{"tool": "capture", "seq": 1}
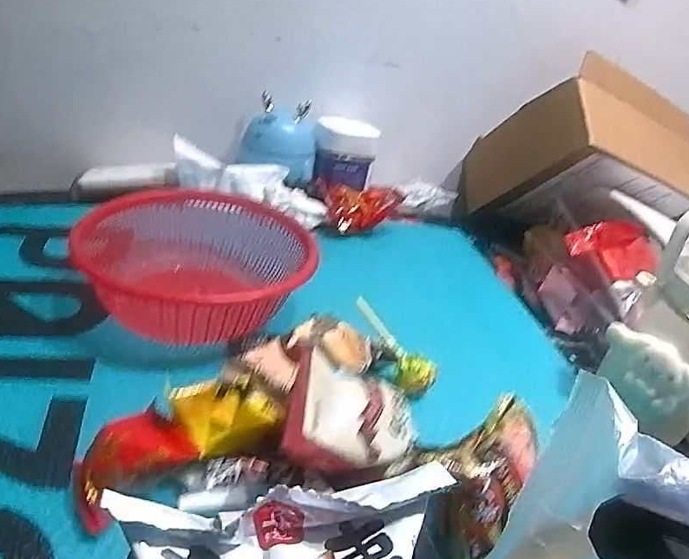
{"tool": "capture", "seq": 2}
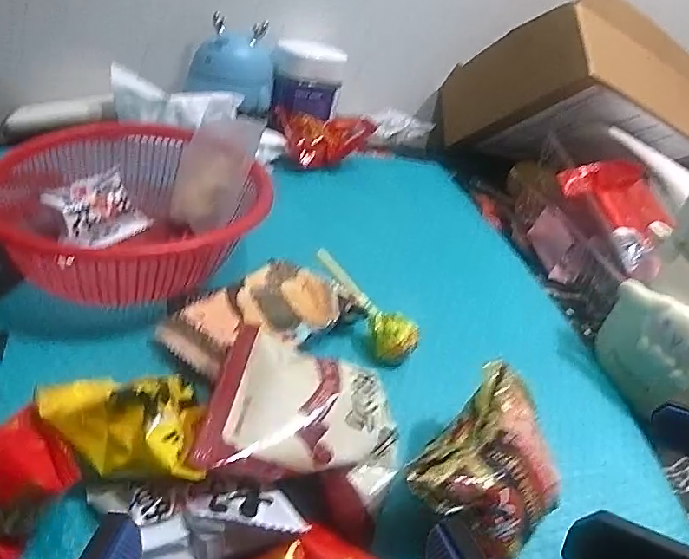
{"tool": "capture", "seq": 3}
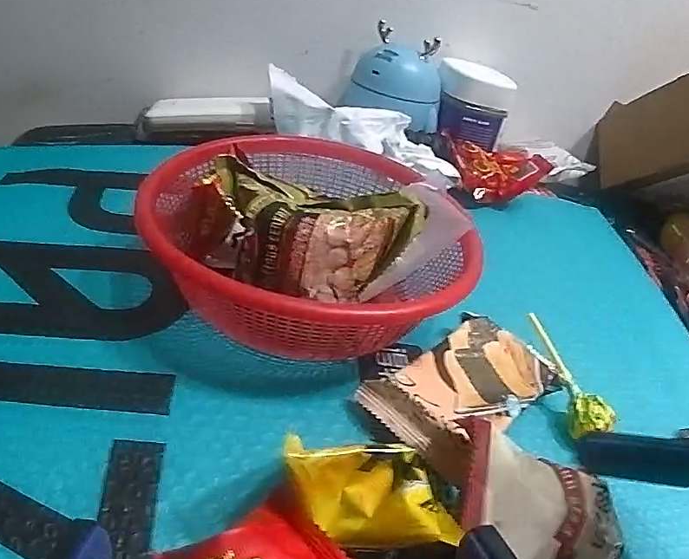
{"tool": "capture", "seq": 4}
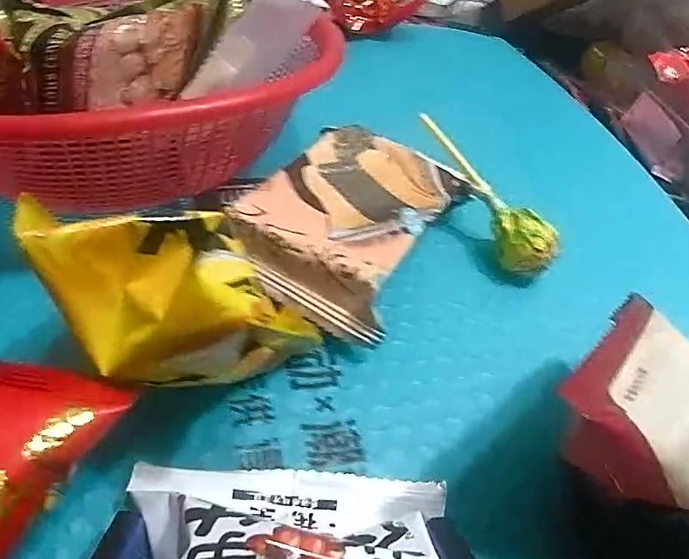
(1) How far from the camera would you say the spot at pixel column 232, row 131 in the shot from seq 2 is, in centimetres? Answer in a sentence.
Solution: The spot at pixel column 232, row 131 in the shot from seq 2 is at a depth of 32 centimeters.
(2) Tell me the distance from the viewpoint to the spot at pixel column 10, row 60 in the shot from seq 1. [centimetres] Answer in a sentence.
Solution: Looking through the camera, the spot at pixel column 10, row 60 in the shot from seq 1 is about 49 centimeters away.
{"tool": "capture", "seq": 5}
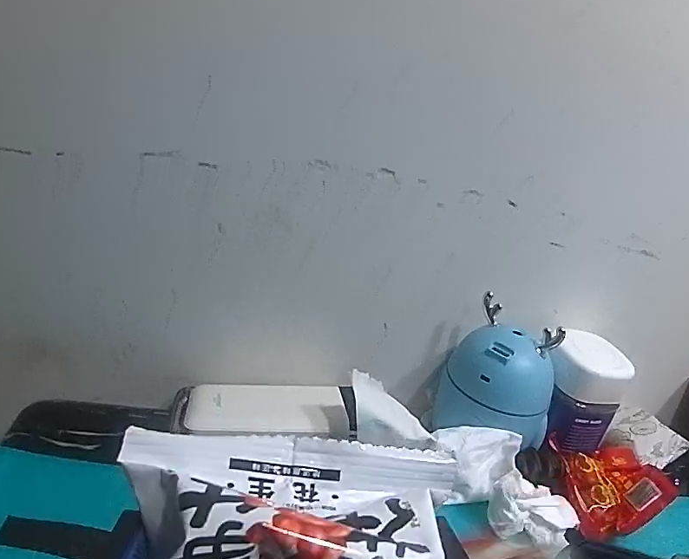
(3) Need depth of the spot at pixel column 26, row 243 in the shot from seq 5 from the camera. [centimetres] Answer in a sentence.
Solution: Relative to the camera, the spot at pixel column 26, row 243 in the shot from seq 5 sits at a depth of 34 centimeters.
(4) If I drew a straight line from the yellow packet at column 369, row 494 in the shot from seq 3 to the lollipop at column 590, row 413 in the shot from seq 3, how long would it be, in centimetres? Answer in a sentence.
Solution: The yellow packet at column 369, row 494 in the shot from seq 3 and the lollipop at column 590, row 413 in the shot from seq 3 are 15 centimeters apart.
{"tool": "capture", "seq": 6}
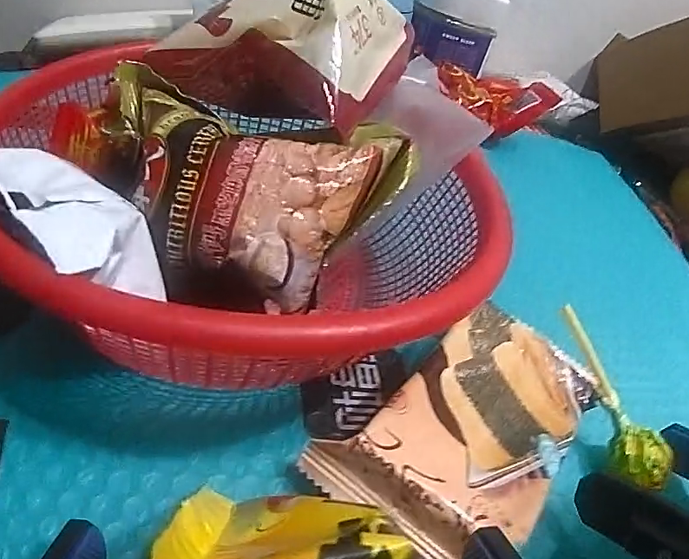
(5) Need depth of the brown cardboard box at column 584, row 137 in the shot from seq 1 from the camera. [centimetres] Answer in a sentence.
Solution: The brown cardboard box at column 584, row 137 in the shot from seq 1 appears at a camera distance of 49 centimeters.
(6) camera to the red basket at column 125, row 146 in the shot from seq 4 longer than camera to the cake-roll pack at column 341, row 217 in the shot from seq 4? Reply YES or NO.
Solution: NO
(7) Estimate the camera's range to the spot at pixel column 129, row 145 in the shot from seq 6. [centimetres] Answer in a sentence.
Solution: The range from the camera to the spot at pixel column 129, row 145 in the shot from seq 6 is 16 centimeters.
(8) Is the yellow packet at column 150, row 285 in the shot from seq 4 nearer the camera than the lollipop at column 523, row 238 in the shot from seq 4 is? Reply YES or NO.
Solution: YES
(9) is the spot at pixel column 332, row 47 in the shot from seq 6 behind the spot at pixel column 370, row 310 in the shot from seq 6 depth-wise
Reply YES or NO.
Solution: YES
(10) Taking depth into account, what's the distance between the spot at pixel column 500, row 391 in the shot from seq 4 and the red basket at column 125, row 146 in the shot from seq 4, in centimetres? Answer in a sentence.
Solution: The distance from the spot at pixel column 500, row 391 in the shot from seq 4 to the red basket at column 125, row 146 in the shot from seq 4 is 14 centimeters.
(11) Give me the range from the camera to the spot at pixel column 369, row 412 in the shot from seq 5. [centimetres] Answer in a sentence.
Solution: Seen from the camera, the spot at pixel column 369, row 412 in the shot from seq 5 lies at a depth of 32 centimeters.
